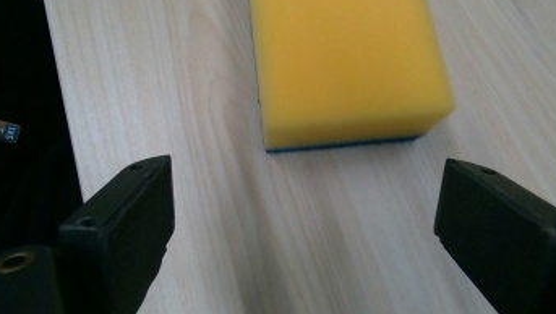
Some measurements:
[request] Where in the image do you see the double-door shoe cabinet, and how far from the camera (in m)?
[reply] I can't tell, because I don't see any double-door shoe cabinet.
[request] How far away does point <276, 140> sit from the point where this was shot? Measure in m.
[reply] 0.134 m
[request] What depth does the camera see point <500, 190> at? Measure in m.
[reply] 0.076 m
[request] Can the camera see the sponge right now? (Y/N)
[reply] Y
